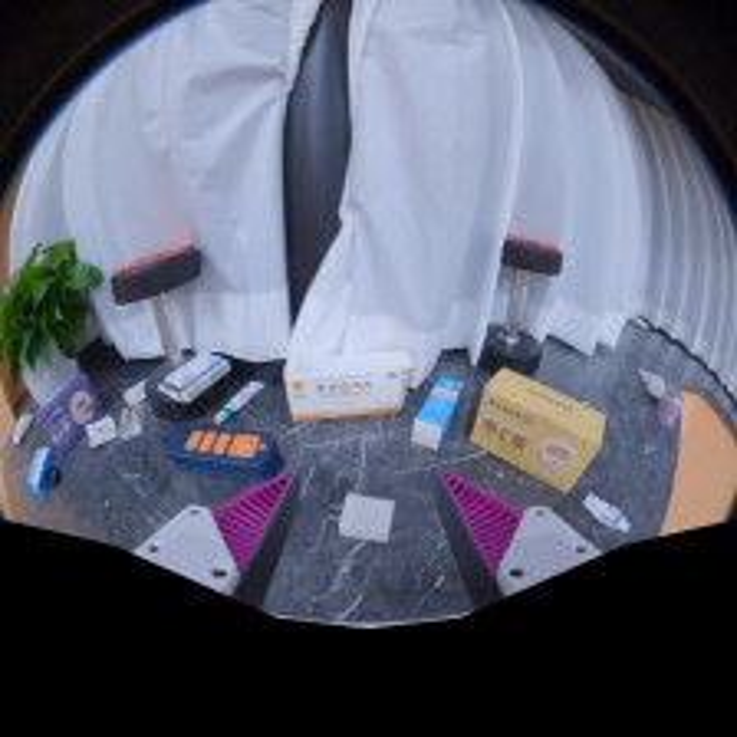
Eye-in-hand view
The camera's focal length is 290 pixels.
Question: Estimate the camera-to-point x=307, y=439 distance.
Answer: 396 mm

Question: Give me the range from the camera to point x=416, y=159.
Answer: 290 mm

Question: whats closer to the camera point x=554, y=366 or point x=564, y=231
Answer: Point x=564, y=231

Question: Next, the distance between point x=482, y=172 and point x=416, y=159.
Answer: 101 mm

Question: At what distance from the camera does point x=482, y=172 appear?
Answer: 311 mm

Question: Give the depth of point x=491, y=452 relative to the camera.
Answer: 363 mm

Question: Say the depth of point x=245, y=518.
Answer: 99 mm

